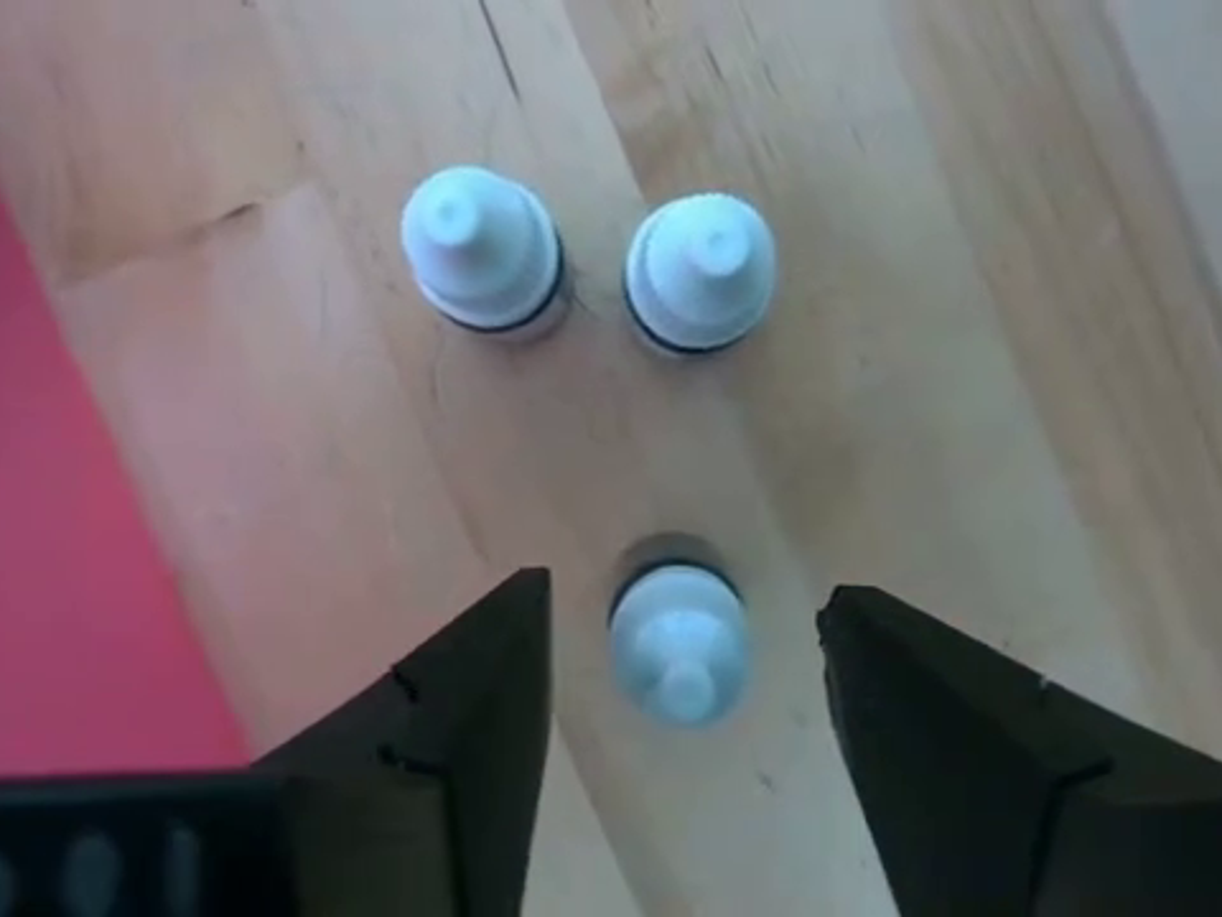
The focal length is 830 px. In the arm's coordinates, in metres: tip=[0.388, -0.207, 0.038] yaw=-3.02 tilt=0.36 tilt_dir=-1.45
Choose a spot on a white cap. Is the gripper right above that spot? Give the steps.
White cap: at (703, 243)
Where the gripper would land: (699, 608)
Offset right in the picture ≈ -0.002 m
Offset up in the picture ≈ 0.043 m
Picture right, in the arm's axes = (cos(yaw), sin(yaw)) = (cos(-3.02), sin(-3.02)) = (-0.993, -0.121)
Picture up, in the arm's axes = (-sin(yaw), cos(yaw)) = (0.121, -0.993)
Move = offset right × picture right + offset up × picture up = -0.002 × (-0.993, -0.121) + 0.043 × (0.121, -0.993) = (0.007, -0.042) m
Target = tip + move = (0.388, -0.207) + (0.007, -0.042) = (0.395, -0.249) m
Length of the move = √(0.007² + (-0.042)²) = 0.043 m
Lined up (within 0.02 m)? 0.043 ≥ 0.02, so no
